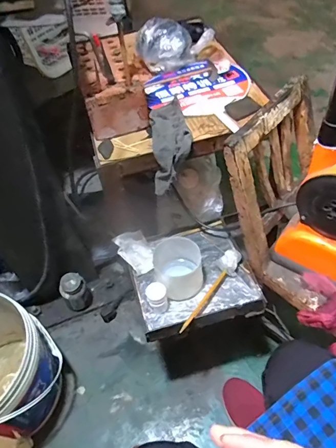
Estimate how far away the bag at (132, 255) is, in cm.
72.1
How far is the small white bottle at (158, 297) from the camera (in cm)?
63.4
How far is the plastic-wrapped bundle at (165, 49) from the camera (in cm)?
78.5
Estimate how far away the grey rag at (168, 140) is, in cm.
64.0
